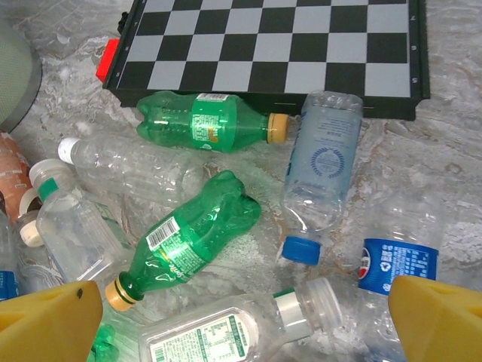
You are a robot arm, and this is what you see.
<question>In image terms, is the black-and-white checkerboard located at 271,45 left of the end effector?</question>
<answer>no</answer>
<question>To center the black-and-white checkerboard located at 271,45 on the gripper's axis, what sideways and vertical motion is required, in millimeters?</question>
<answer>right 33 mm and up 69 mm</answer>
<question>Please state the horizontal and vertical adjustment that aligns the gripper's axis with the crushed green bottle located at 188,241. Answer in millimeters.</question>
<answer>left 46 mm and down 82 mm</answer>
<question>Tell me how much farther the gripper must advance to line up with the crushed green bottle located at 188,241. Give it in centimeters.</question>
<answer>13.6 cm</answer>
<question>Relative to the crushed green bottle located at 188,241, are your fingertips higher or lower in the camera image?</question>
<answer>lower</answer>
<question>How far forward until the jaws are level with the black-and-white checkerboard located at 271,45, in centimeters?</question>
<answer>29.3 cm</answer>
